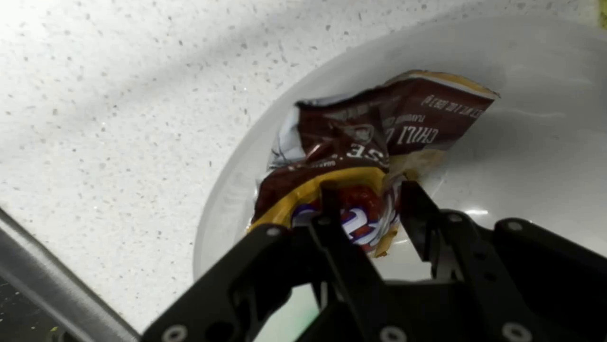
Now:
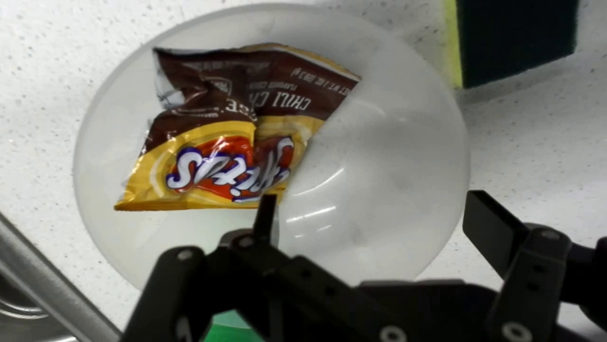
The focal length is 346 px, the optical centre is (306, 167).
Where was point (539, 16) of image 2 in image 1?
out of view
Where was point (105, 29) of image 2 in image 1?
[196, 75]
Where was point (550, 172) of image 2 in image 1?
out of view
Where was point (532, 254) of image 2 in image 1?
on the gripper
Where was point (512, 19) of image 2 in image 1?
out of view
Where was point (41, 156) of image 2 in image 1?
[126, 220]
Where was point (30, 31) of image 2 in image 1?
[115, 88]
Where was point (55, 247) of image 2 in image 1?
[141, 315]
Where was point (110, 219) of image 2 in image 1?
hidden
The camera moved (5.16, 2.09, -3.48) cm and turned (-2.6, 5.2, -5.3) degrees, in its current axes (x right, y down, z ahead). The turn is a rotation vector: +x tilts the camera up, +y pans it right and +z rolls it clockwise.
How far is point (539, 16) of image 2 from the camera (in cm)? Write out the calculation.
In image 1: out of view, so can't triangulate
Depth by eye ≈ 20.8 cm
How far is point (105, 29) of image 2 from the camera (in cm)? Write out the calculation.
In image 1: (196, 75)
Lens distortion: small
With the camera's turn undone = (196, 75) rotated by (2.6, -5.2, 5.3) degrees = (169, 43)
Disparity in x = 169 - 105 = 64 px
Pixels from centre = 169 - 306 = -137 px
Depth = (focal length · move right - pixels from centre · move ahead) / disparity = (346 · 5.16 - (-137) · (-3.48)) / 64 = (1785.36 - 476.76) / 64 = 1308.6 / 64 = 20.4 cm
